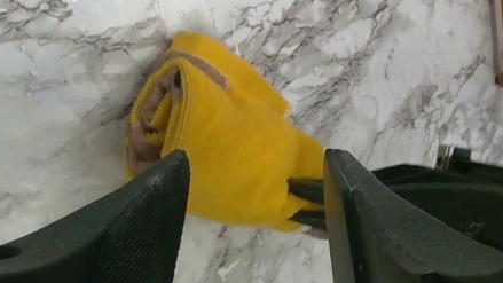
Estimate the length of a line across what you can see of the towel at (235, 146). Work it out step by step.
Actual span ≈ 8.8 cm
Endpoints: (142, 90), (289, 178)
Span in the image = sqrt((289 - 142)^2 + (178 - 90)^2) = 171 px
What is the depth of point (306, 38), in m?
0.369
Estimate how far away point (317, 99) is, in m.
0.380
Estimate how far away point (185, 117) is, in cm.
22.2
